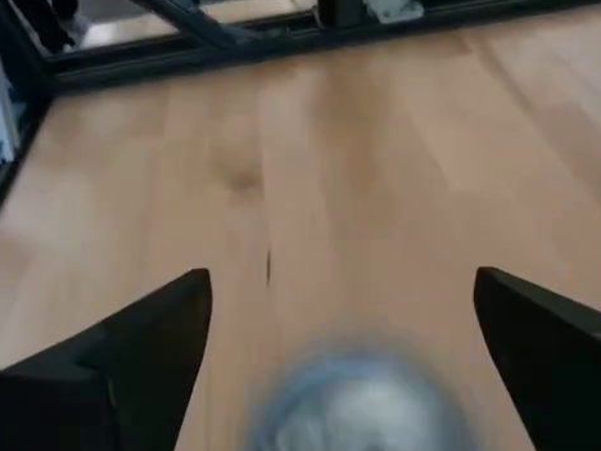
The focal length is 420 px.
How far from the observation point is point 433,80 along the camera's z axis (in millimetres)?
418

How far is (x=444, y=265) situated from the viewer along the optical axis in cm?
27.7

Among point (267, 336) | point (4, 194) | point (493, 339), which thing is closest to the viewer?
point (493, 339)

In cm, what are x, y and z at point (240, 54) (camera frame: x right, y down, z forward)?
(-6.7, -19.3, 47.4)

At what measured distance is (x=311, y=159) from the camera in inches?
14.26

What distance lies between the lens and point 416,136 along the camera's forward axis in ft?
1.197

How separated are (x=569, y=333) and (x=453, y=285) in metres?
0.199

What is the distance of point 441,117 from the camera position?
37.8cm

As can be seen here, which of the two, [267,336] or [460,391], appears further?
[267,336]

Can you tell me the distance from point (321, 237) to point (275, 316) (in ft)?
0.229

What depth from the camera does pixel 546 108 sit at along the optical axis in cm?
37.0

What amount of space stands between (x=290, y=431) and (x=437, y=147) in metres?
0.250

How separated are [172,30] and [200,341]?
524 mm

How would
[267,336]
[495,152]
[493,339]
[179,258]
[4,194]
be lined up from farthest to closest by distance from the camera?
[4,194] → [495,152] → [179,258] → [267,336] → [493,339]

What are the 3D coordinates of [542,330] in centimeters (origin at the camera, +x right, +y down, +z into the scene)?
(4.8, 2.1, 8.2)

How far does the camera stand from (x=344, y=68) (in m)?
0.452

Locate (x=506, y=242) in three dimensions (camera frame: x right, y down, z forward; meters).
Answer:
(0.141, 0.011, 0.283)

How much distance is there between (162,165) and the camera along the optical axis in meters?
0.382

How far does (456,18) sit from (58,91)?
46.5cm

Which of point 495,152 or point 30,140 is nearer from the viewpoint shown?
point 495,152

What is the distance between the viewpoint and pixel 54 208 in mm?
362

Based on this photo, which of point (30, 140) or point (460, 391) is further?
point (30, 140)

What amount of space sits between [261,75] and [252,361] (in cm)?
32.8
